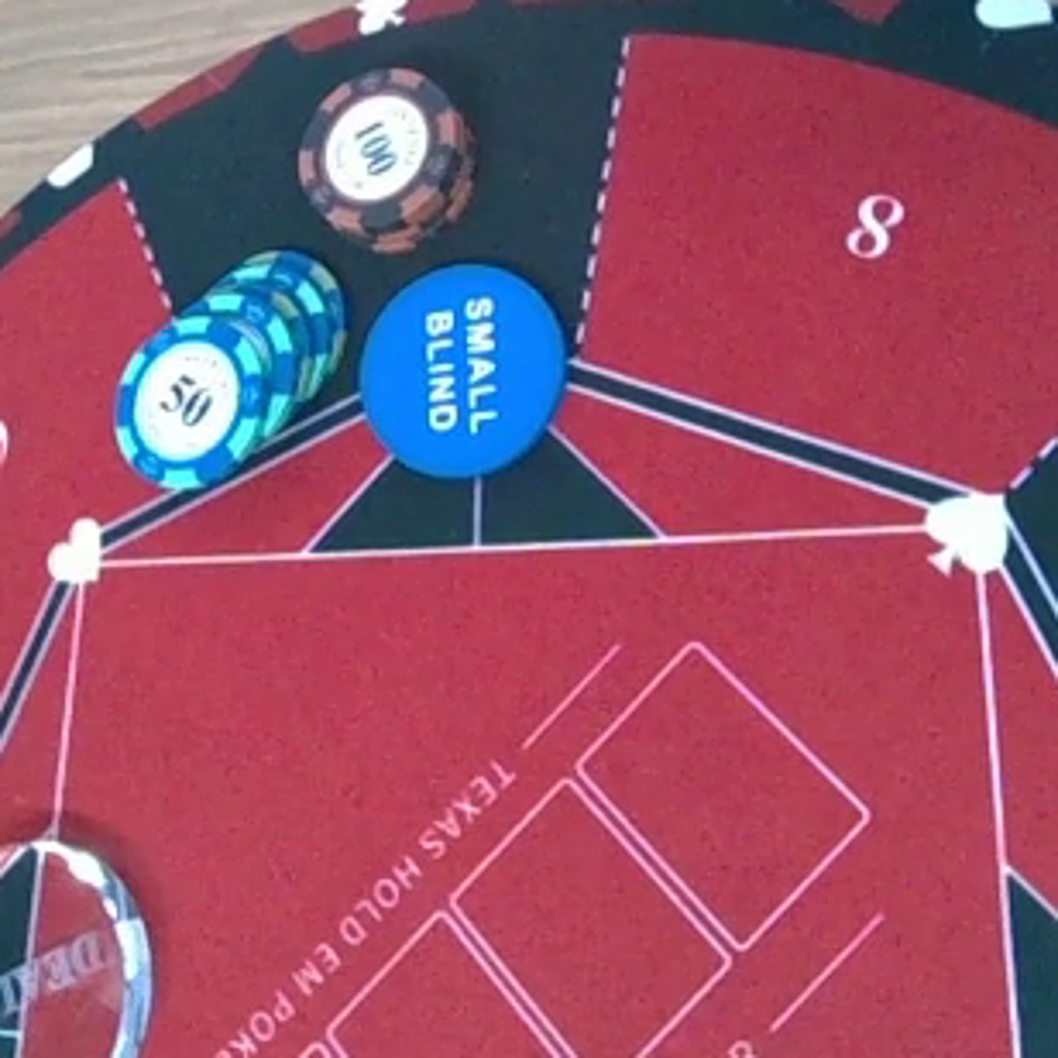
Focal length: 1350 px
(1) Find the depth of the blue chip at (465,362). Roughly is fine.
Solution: 30 cm
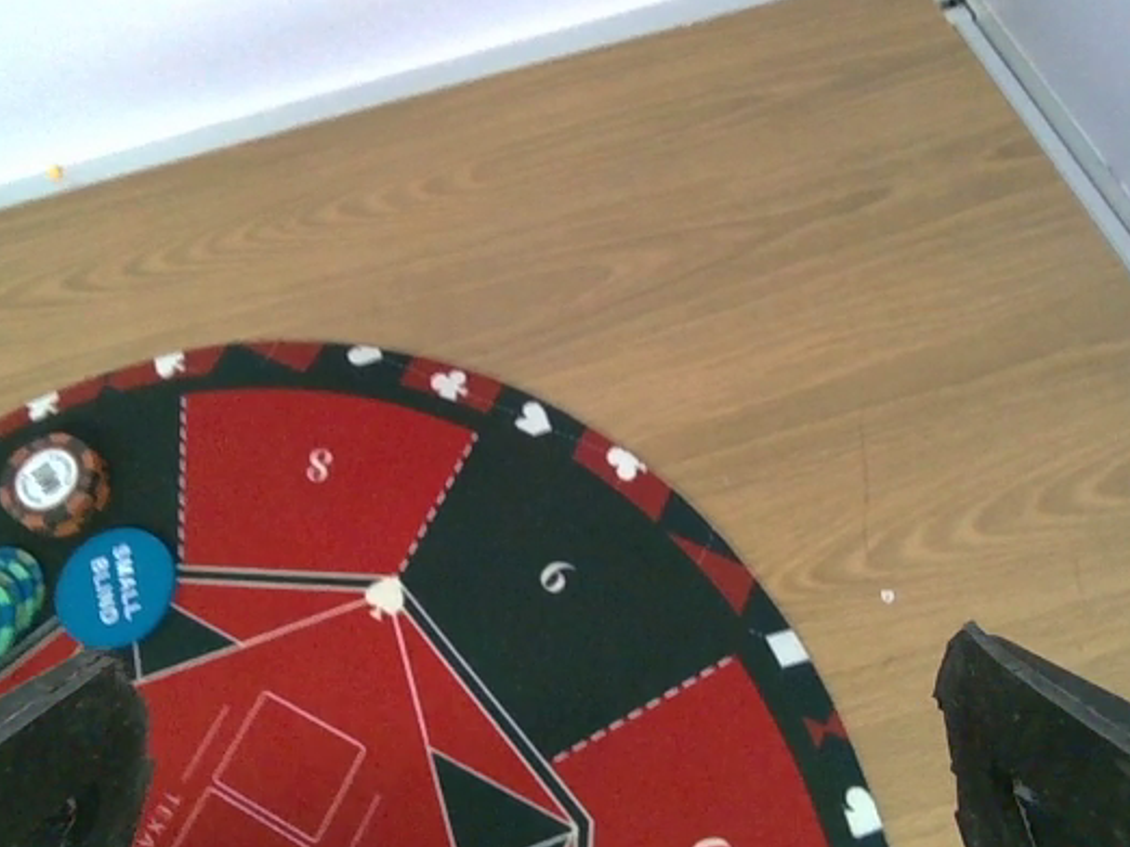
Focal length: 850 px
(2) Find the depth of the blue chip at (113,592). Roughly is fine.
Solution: 34 cm
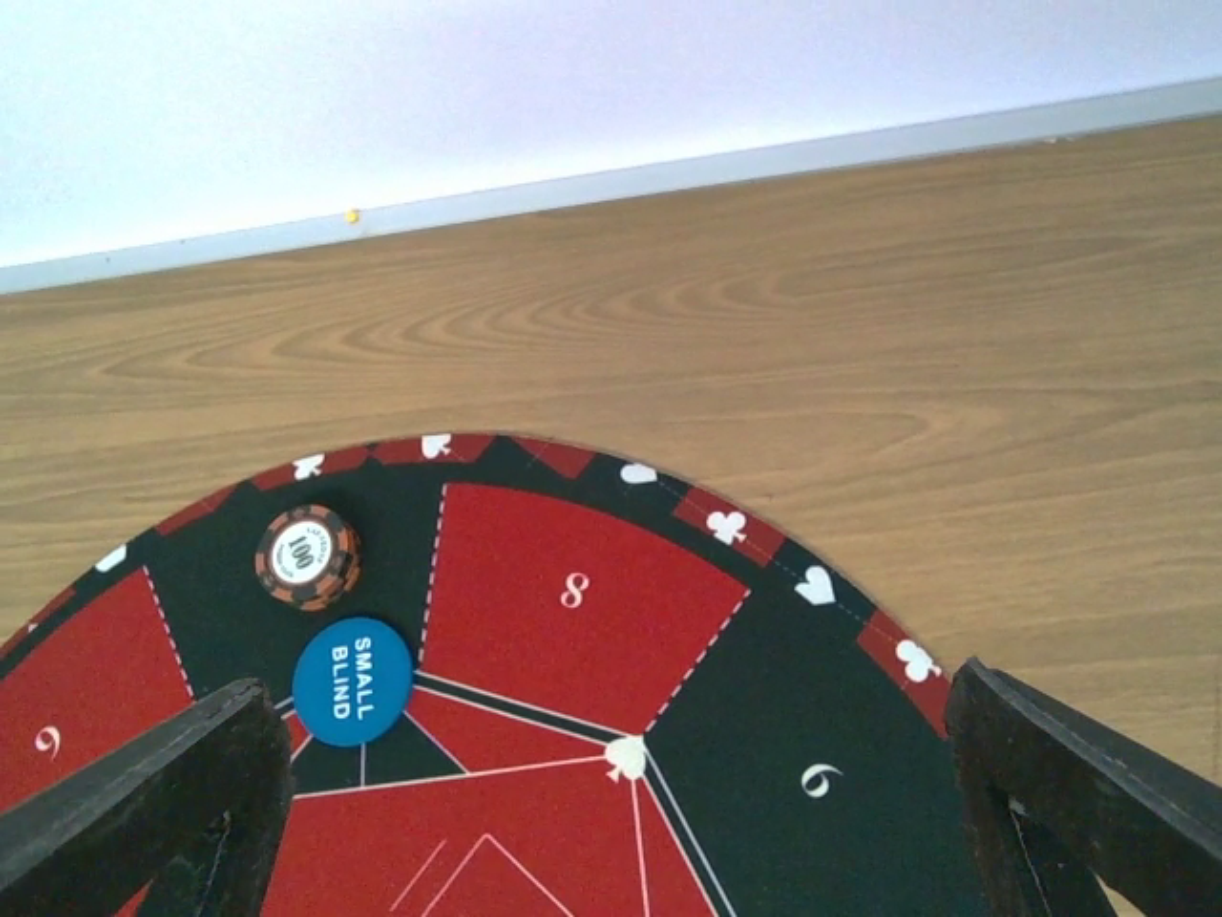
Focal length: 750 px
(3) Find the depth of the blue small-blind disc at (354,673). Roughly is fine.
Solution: 29 cm
